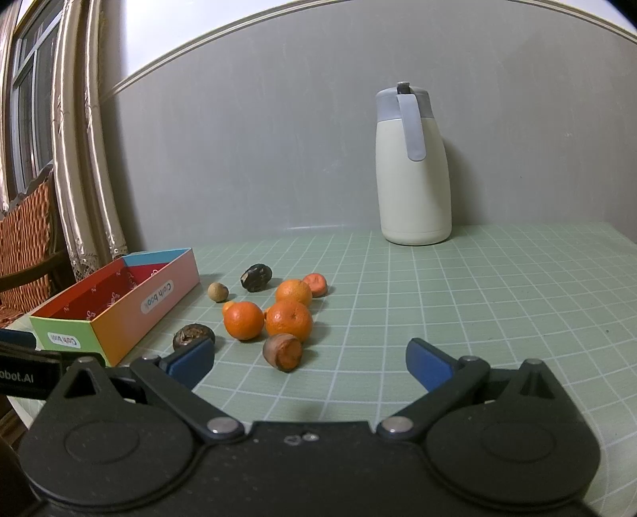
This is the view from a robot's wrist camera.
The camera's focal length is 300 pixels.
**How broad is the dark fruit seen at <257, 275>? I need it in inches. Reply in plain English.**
The width across the dark fruit seen at <257, 275> works out to 1.7 in.

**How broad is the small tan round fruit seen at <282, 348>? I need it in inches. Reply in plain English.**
The width across the small tan round fruit seen at <282, 348> works out to 1.3 in.

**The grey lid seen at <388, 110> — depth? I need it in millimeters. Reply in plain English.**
From the lens, the grey lid seen at <388, 110> is about 418 mm away.

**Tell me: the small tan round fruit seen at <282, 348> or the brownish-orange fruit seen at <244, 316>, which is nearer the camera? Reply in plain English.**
Of the small tan round fruit seen at <282, 348> and the brownish-orange fruit seen at <244, 316>, nearest the camera position is the small tan round fruit.

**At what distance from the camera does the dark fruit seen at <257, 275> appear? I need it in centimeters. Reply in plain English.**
Measured from the camera, the dark fruit seen at <257, 275> is 39.0 cm away.

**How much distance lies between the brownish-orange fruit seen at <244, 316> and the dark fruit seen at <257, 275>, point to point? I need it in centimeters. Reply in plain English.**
The brownish-orange fruit seen at <244, 316> and the dark fruit seen at <257, 275> are 12.0 cm apart.

